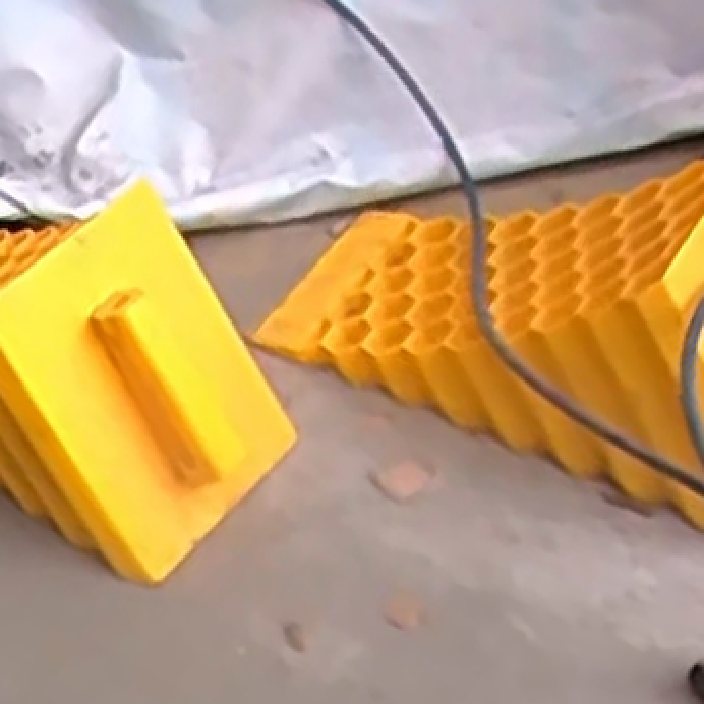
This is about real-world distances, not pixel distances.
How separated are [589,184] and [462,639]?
50.3 centimetres

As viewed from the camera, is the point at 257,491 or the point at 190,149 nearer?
the point at 257,491

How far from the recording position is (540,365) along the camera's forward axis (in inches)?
41.73

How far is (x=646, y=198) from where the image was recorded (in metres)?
1.134

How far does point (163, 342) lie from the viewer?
1035mm

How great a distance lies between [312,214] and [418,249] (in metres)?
0.113

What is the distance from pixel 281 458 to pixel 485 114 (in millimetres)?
458

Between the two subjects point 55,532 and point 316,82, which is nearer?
point 55,532

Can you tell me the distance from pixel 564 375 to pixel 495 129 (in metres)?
0.406

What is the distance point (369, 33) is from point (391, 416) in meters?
0.403

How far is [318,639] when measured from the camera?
103.8 centimetres

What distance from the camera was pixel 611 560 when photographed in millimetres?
1077

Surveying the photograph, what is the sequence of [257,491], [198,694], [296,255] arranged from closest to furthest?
[198,694]
[257,491]
[296,255]

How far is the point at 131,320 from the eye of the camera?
3.348ft

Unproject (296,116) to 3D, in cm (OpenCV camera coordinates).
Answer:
(-5.4, -22.9, 139.6)

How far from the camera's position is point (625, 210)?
1.135m

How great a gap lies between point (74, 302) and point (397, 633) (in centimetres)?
32.7

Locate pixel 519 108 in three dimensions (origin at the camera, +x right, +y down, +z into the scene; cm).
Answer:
(16.2, -23.6, 140.7)

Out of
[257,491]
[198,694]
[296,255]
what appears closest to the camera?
[198,694]

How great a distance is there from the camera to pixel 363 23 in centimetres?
135.8

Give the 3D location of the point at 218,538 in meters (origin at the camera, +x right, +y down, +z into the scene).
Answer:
(-0.100, 0.139, 1.089)

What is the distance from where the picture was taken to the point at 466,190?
1357 millimetres

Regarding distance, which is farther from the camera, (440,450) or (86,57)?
(86,57)
